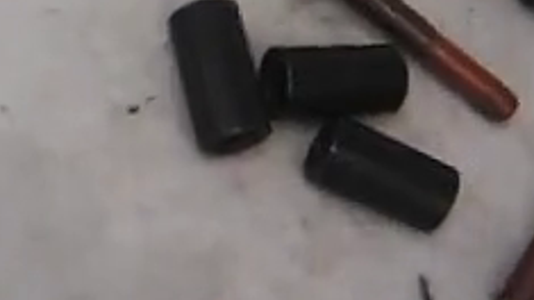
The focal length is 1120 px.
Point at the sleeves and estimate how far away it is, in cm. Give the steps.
Location: (335, 76)
Opposite edges: (262, 84), (407, 80)
Size in pixels = sqrt((407 - 262)^2 + (84 - 80)^2) = 145 px
Actual size: about 3.2 cm
Depth = focal length * actual size / size in pixels = 1120 * 3.2 / 145 = 24.7 cm
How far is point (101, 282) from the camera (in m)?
0.213
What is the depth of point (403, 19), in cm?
25.6
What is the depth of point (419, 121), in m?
0.254
